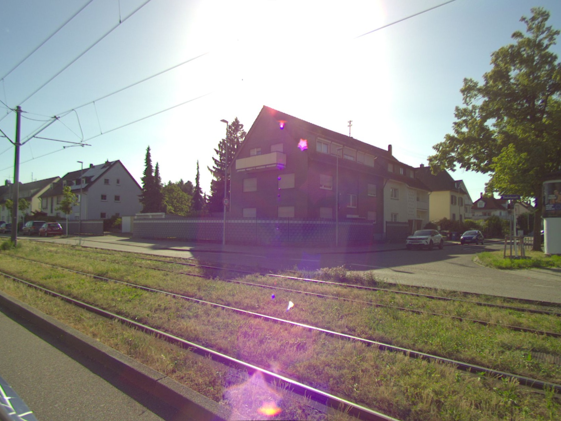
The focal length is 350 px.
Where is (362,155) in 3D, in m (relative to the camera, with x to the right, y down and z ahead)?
(8.24, -5.38, 35.48)

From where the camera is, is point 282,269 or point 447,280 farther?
point 282,269

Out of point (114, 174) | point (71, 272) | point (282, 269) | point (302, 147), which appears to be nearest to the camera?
point (71, 272)

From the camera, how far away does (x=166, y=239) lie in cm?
3484

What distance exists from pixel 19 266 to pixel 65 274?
316cm

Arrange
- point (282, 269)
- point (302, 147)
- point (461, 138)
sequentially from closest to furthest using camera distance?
1. point (282, 269)
2. point (461, 138)
3. point (302, 147)

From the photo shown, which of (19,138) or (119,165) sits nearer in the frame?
(19,138)

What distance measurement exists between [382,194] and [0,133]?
3216 centimetres

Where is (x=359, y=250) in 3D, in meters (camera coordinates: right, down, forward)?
(5.59, 2.76, 24.93)

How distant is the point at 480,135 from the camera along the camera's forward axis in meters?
22.9

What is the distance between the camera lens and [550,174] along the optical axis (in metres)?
21.1

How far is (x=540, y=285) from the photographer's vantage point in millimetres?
10489

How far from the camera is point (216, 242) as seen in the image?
2566 cm

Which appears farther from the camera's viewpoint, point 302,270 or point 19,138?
point 19,138

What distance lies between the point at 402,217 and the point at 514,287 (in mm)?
31927

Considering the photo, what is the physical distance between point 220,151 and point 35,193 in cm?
4808

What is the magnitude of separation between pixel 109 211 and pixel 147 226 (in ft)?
97.1

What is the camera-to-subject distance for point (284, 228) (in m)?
23.7

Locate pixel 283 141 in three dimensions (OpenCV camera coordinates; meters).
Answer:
(0.28, -5.73, 30.05)

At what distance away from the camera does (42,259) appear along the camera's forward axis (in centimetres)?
1409

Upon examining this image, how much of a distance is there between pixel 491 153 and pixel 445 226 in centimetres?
2764

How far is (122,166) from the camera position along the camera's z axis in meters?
59.4

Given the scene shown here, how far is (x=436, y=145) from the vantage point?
942 inches
